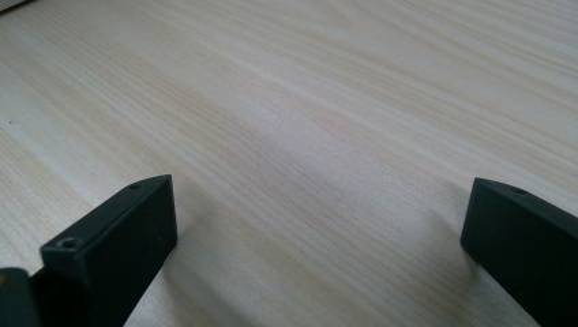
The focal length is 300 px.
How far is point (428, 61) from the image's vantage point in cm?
13.3

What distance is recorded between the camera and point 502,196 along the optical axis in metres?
0.070

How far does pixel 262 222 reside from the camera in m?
0.100

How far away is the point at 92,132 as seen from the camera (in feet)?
0.383

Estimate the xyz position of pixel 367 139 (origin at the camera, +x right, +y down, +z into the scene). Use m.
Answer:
(0.031, -0.009, 0.115)

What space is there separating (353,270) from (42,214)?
107 millimetres

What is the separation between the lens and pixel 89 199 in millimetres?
104

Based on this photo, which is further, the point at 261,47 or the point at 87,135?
the point at 261,47

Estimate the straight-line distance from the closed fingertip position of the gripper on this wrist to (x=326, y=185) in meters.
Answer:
0.008

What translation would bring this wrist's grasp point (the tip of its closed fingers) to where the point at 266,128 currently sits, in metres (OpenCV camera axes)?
(-0.018, -0.020, 0.005)

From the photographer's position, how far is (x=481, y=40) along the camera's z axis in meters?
0.139

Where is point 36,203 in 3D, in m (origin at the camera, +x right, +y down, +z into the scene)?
(-0.089, 0.014, 0.103)

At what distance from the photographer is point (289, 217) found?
0.101 metres

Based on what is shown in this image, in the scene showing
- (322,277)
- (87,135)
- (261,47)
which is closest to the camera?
(322,277)

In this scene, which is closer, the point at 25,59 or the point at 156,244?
the point at 156,244

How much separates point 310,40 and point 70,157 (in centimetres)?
11.2

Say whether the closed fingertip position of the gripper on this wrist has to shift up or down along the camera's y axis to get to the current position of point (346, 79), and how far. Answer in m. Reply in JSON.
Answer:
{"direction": "up", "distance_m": 0.043}

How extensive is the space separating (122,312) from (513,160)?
13.3 cm

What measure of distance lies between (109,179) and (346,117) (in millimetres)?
93

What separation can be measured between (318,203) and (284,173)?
17 millimetres

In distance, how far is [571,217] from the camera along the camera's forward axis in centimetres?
6.1

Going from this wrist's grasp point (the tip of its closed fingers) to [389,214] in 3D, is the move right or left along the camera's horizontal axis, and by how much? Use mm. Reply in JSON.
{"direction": "right", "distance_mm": 26}

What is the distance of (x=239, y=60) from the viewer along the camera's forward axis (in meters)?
0.134

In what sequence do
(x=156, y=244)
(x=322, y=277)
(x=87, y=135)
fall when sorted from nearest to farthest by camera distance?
(x=156, y=244) < (x=322, y=277) < (x=87, y=135)

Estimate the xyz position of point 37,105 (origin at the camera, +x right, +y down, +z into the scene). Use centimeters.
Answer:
(-10.5, -2.4, 12.3)

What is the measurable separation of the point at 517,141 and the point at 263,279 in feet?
0.358
